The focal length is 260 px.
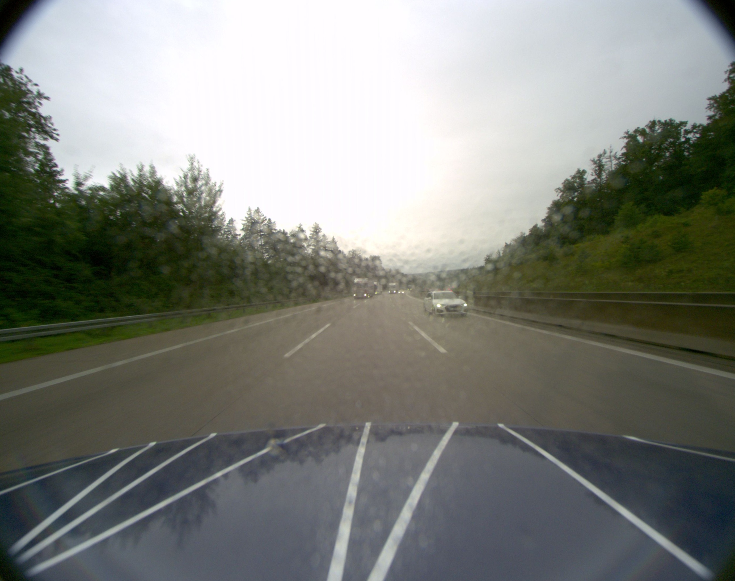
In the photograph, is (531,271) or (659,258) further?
(531,271)

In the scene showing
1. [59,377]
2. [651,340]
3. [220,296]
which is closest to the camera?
[59,377]

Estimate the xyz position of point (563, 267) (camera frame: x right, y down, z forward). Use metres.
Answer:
(36.54, -4.89, 48.43)

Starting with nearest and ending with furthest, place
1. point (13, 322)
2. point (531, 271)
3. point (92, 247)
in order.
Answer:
point (13, 322), point (92, 247), point (531, 271)

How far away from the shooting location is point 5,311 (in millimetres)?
10036

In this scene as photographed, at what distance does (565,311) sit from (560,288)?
4171 centimetres

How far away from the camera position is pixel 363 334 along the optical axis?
1001 centimetres

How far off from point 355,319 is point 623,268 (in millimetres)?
40208

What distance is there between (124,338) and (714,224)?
54.6m

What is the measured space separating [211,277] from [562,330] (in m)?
27.9

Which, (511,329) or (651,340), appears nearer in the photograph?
(651,340)

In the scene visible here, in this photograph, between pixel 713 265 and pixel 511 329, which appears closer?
pixel 511 329

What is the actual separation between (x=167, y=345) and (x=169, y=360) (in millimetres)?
2618

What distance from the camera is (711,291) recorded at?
2270 centimetres

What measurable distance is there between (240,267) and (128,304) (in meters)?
17.4

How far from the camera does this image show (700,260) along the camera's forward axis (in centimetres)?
2665

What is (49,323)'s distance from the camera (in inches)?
435

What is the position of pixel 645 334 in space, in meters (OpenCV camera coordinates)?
(7.00, 1.03, 6.53)

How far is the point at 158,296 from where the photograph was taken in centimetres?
1699

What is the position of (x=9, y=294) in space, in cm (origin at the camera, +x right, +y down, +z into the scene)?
(-1407, 3, 1010)

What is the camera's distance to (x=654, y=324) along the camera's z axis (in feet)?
20.6

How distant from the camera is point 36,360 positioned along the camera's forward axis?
278 inches

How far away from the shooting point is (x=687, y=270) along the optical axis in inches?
1039
